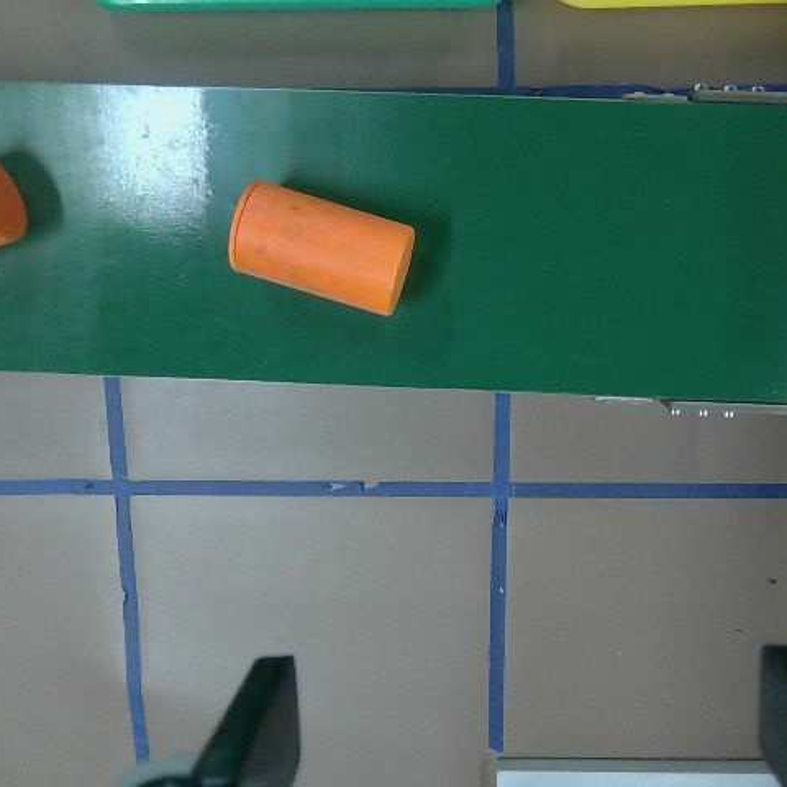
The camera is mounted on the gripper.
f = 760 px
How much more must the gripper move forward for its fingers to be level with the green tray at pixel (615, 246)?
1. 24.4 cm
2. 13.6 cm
1
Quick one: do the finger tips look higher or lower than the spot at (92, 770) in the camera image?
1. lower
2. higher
2
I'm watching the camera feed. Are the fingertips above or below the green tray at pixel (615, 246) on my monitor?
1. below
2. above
1
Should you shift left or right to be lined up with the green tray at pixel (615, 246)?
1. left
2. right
2
